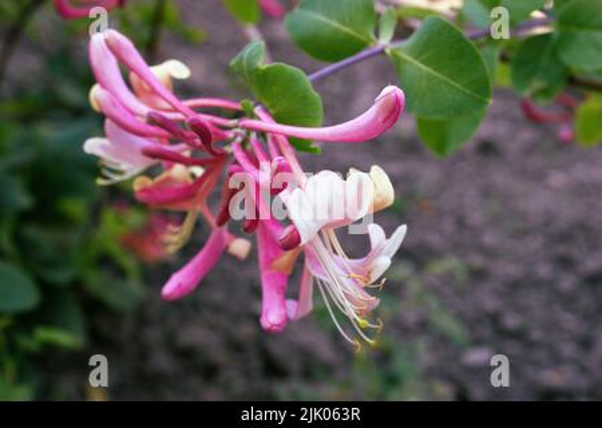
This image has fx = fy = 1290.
Query: Quick one: depth of the pair of fused leaves @ (280, 90) (inches)? Reply in plain English.
Result: It's roughly 11.5 in from the lens.
Query: Please tell me how long the curved flower petal @ (347, 129) is. Report lengths in inches. Reply in plain English.
Result: Estimated 1.3 in.
Query: Can you estimate how far the pair of fused leaves @ (280, 90) is from the curved flower petal @ (347, 129) (inches)? Reply in plain English.
Result: Roughly 0.9 in in a straight line.
